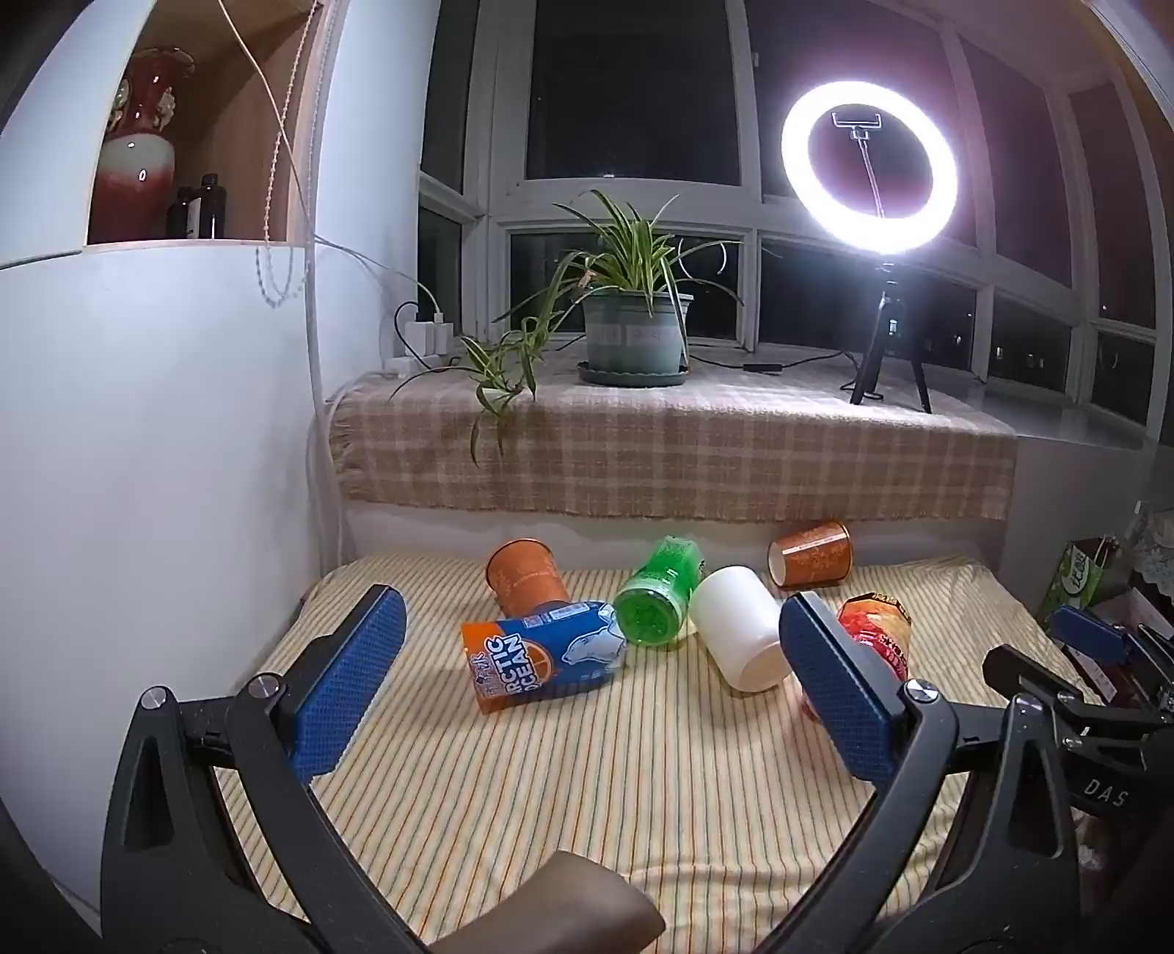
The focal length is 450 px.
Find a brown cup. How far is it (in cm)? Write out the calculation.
Pixel: (523, 577)
Edge pixels: (494, 591), (556, 566)
Apparent span = sqrt((556 - 494)^2 + (591 - 566)^2) = 67 px
True span ≈ 6.2 cm
Distance from the camera = focal length * true span / apparent span = 450 * 6.2 / 67 = 41.6 cm
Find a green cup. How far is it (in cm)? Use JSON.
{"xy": [650, 604], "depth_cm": 36.6}
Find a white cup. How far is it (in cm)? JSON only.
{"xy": [731, 607], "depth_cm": 33.4}
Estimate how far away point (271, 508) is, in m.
0.399
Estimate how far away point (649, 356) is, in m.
0.531
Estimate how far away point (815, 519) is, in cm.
47.3
